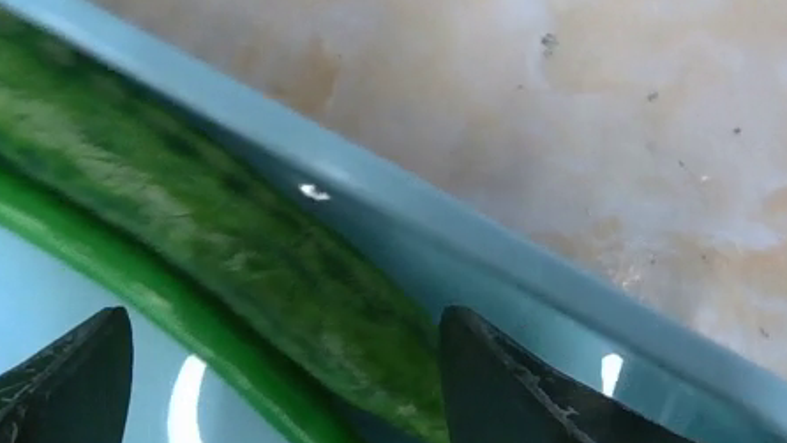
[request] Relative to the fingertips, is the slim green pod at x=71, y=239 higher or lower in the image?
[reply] higher
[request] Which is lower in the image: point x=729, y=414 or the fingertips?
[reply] point x=729, y=414
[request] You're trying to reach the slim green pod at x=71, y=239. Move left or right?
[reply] left
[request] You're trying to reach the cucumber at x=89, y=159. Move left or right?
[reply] left
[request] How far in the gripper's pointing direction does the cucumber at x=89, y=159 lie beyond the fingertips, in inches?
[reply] 1.3 in
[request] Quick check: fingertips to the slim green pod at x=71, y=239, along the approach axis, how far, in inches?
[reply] 1.2 in
